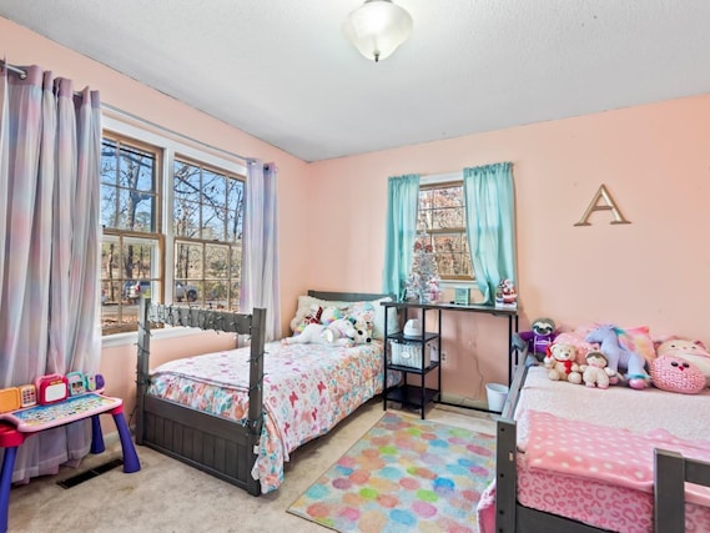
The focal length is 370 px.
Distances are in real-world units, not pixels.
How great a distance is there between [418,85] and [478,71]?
1.31 ft

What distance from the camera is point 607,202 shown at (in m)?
3.00

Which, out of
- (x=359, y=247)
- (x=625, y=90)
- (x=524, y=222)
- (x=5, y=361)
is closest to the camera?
(x=5, y=361)

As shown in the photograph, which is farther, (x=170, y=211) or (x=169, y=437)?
(x=170, y=211)

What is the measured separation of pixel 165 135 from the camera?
9.10ft

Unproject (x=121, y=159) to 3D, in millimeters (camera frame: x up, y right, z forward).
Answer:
(773, -1685, 2561)

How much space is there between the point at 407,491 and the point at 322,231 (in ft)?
9.44

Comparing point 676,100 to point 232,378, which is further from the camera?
point 676,100

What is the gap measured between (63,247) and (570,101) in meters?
3.64

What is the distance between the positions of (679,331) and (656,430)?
1.58 meters

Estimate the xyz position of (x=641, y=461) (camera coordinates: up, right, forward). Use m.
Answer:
(-0.65, 0.95, 1.26)

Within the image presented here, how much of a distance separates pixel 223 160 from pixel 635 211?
3.42 metres

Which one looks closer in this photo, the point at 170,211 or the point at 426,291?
the point at 170,211

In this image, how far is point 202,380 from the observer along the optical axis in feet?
7.26

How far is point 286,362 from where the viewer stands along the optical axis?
2.63 meters

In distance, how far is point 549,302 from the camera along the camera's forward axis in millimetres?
3188

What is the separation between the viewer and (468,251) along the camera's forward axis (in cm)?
353

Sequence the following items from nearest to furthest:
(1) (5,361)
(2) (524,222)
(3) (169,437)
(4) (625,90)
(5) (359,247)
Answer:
(1) (5,361) < (3) (169,437) < (4) (625,90) < (2) (524,222) < (5) (359,247)

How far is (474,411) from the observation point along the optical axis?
328cm

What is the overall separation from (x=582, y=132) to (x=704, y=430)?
232 cm

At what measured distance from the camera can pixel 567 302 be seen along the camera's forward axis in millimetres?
3126

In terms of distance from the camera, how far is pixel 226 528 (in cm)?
168

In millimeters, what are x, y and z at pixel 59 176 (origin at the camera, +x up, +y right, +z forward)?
(526, -1734, 2064)
